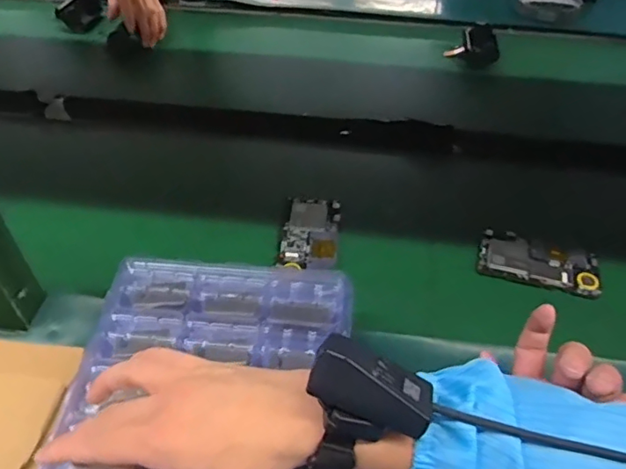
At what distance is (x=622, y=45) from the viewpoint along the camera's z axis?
89.6 cm

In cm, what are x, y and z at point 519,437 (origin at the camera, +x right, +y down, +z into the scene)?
(11.4, 11.3, 30.9)

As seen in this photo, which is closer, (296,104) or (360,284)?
(360,284)

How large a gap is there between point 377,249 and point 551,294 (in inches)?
7.32

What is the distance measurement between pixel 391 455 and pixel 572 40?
2.748 feet

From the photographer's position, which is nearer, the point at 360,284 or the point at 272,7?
the point at 360,284

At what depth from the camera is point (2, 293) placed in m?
0.485

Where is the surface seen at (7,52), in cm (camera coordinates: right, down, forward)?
(-51.7, -30.9, 94.4)

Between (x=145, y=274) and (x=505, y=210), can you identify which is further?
(x=505, y=210)

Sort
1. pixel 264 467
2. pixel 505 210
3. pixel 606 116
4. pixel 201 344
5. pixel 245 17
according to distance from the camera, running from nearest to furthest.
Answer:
pixel 264 467, pixel 201 344, pixel 505 210, pixel 606 116, pixel 245 17

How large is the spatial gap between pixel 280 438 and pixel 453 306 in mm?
296

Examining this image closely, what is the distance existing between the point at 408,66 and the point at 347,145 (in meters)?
0.258

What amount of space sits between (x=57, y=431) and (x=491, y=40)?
0.807 meters

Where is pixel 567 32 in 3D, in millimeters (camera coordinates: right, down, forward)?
(428, -339, 938)

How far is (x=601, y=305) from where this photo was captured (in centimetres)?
57.1

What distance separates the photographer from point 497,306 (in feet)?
1.891

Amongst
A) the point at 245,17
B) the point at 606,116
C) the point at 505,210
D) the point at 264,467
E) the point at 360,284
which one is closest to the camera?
the point at 264,467

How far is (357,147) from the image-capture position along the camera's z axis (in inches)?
29.94

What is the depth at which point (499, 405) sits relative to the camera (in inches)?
12.63

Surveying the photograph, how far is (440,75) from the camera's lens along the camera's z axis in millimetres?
925

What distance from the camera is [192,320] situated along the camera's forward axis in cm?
46.6

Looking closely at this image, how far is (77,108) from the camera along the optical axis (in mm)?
781

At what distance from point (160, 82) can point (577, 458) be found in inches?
35.90
